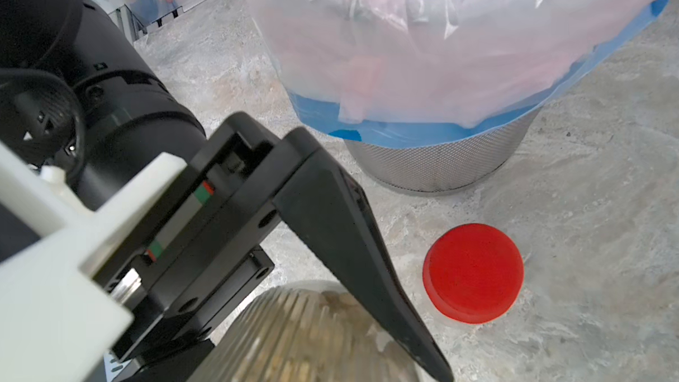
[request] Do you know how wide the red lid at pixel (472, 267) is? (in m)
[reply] About 0.071 m across.
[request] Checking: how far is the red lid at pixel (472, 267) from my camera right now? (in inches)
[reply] I'd estimate 11.1 in.
